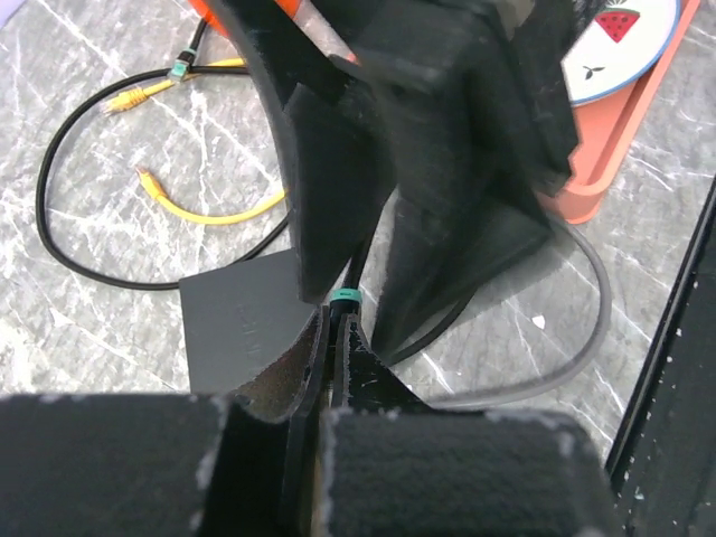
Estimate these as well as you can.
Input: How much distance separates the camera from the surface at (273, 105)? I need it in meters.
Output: 0.133 meters
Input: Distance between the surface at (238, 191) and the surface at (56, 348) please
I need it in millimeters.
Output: 199 millimeters
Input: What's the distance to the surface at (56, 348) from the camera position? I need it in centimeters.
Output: 35.9 centimeters
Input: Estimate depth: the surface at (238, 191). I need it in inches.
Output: 14.9 inches
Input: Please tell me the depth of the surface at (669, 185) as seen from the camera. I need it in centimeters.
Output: 33.1 centimeters
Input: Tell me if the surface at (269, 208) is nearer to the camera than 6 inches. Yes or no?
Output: no
